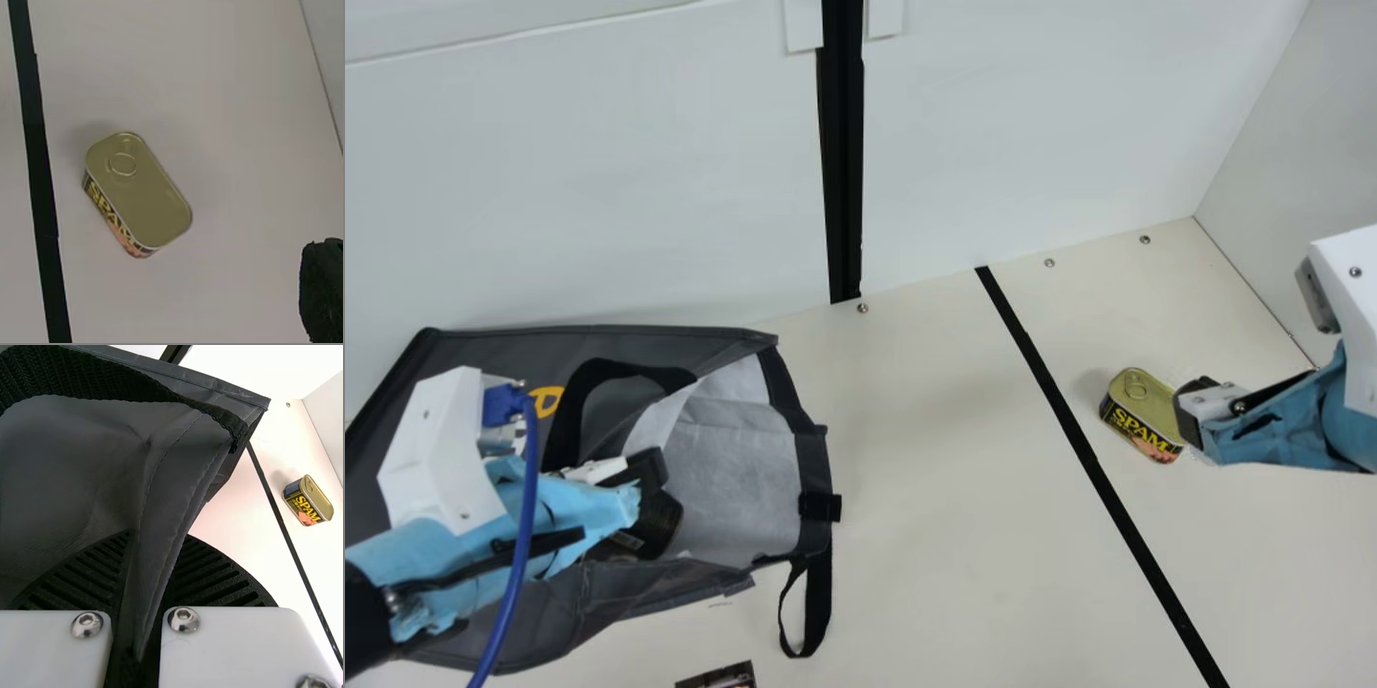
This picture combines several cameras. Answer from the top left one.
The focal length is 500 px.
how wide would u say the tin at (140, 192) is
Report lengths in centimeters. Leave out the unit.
6.3
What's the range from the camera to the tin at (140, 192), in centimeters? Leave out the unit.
40.1
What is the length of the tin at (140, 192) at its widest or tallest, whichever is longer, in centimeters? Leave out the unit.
10.1
